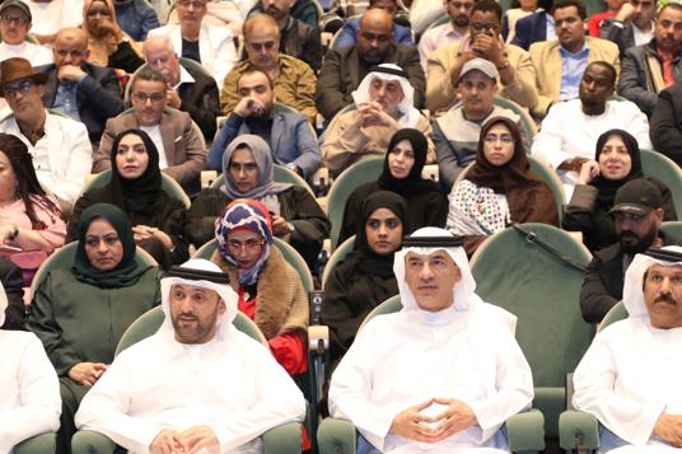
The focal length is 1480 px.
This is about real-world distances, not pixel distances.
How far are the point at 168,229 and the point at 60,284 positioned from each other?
0.98 meters

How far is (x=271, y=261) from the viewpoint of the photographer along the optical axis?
5.63 meters

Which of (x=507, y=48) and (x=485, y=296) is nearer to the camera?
(x=485, y=296)

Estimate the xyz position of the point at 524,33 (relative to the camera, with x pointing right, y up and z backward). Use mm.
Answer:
(1165, 1226, -9399)

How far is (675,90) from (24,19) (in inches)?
156

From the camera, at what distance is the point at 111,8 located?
9.15 meters

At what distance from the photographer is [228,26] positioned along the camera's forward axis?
9.68 meters

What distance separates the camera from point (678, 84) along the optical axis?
766 centimetres

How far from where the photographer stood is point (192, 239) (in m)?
6.35

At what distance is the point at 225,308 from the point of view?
5.09m

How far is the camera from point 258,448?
4935 millimetres

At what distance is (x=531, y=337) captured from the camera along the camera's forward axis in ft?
18.5

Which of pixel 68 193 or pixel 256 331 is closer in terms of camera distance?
pixel 256 331

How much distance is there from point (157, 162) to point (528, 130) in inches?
81.9

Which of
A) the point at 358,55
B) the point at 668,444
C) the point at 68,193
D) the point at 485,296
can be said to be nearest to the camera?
the point at 668,444

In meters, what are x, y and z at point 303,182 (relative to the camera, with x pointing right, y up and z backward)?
(-0.17, 0.20, -6.74)

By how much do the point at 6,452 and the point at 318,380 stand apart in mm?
1242

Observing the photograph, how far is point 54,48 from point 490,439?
197 inches

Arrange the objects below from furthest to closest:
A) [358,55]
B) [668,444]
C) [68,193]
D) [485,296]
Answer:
[358,55]
[68,193]
[485,296]
[668,444]

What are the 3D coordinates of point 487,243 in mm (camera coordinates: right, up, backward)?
(570, -64, -5738)

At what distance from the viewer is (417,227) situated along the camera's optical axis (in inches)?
255

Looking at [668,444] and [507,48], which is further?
[507,48]

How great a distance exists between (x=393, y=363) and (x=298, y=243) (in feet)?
4.44
